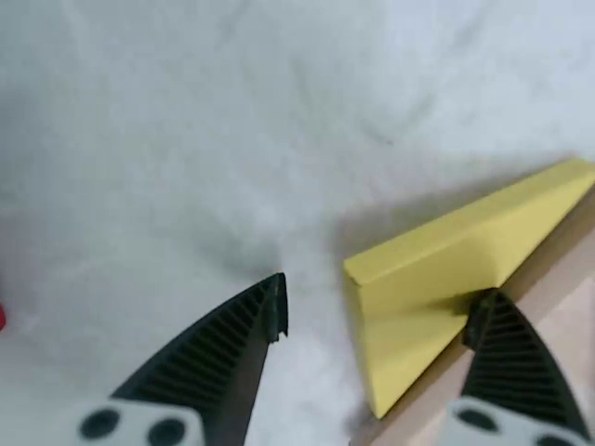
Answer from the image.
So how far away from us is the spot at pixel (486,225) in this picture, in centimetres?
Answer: 10.4 centimetres
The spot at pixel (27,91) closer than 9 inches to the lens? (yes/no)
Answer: yes
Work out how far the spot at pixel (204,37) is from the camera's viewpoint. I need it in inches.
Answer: 3.8 inches
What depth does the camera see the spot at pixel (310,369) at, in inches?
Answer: 5.5 inches
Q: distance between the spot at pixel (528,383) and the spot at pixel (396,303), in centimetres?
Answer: 3.5 centimetres
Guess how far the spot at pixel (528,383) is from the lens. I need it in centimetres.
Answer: 8.5 centimetres
